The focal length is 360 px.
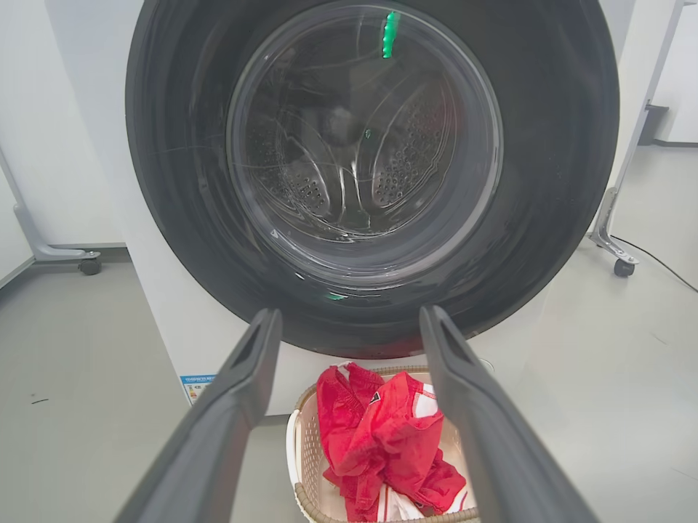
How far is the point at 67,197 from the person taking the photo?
35.97 inches

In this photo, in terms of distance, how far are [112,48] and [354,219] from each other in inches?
12.10

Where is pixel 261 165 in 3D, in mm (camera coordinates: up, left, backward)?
(109, 100, -409)

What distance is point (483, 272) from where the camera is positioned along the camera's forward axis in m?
0.42

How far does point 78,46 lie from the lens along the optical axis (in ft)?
1.11

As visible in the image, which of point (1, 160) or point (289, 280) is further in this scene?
point (1, 160)

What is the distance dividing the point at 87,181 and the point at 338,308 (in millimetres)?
836

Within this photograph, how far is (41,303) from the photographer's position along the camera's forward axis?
82.2 centimetres

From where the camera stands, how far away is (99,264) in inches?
37.96

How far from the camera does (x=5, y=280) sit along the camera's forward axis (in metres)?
0.87

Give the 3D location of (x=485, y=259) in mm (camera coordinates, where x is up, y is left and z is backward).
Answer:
(2, -160, -416)

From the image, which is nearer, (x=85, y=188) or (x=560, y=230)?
(x=560, y=230)

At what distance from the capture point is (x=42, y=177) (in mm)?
884

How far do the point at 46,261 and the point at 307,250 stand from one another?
93.9 cm

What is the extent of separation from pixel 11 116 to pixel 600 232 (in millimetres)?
1635

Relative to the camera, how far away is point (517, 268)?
1.312 feet

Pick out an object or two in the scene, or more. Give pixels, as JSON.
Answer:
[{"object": "perforated drum", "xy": [409, 153]}]
